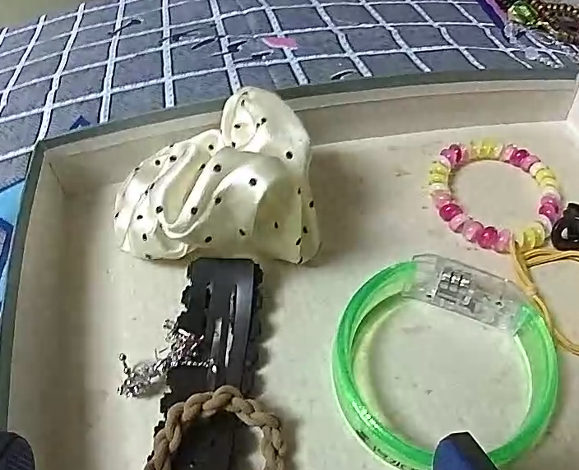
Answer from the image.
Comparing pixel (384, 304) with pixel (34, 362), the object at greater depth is pixel (384, 304).
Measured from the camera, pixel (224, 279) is 0.175 meters away.
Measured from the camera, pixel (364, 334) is 0.173 meters away.
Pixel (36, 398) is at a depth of 0.143 meters.
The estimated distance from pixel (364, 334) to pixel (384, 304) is 0.015 meters.
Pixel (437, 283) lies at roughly 0.178 meters from the camera.
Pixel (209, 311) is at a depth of 0.169 meters.
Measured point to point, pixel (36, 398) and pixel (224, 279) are 0.076 meters apart.
